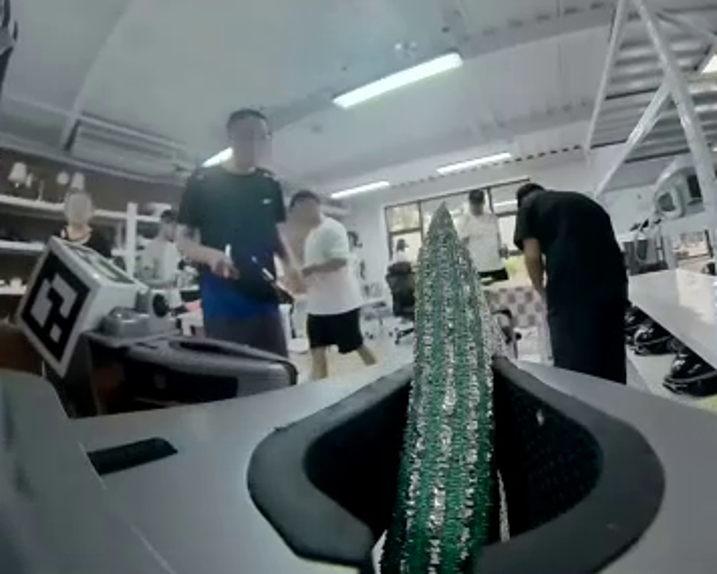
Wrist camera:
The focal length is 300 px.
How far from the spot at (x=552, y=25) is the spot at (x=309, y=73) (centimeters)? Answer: 231.9
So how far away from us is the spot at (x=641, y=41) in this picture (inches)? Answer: 25.7
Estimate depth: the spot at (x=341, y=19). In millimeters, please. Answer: 1857
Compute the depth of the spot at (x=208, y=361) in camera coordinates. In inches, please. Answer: 7.3
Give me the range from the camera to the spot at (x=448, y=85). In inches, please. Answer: 108.2
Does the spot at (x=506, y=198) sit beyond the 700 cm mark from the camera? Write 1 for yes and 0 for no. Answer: 0
